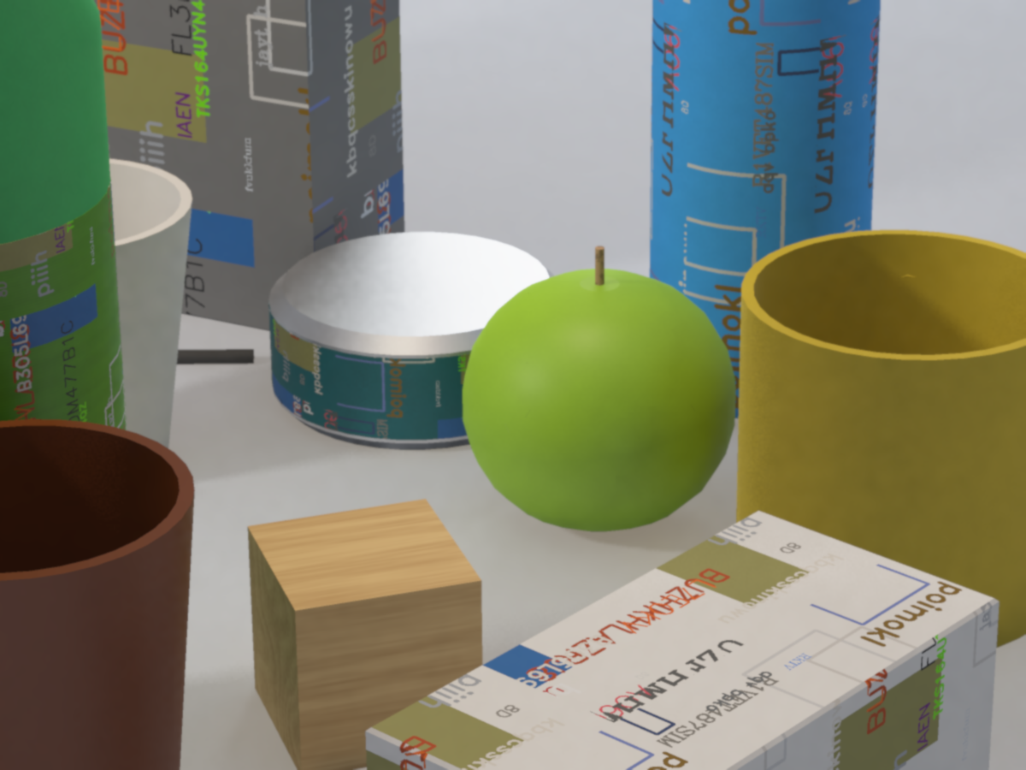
Depth to the mug at (892,418), please. Answer in a sentence.

Along the camera's viewing axis, the mug at (892,418) is 0.788 m out.

How far is the spot at (837,227) from me, looking through this camera? Answer in a sentence.

From the viewpoint of this photo, the spot at (837,227) is 0.918 m away.

closer to camera: the spot at (199,511) or the cube at (356,624)? Answer in a sentence.

Comparing how far the spot at (199,511) and the cube at (356,624) are from the camera, the nearer is the cube at (356,624).

how about the can at (388,334), is it farther than 0.4 m from the camera

Yes.

Tell me whether the spot at (337,275) is closer to the camera than the spot at (403,701).

No.

Depth reading at the spot at (647,500)? Answer in a sentence.

The camera sees the spot at (647,500) at a depth of 0.853 m.

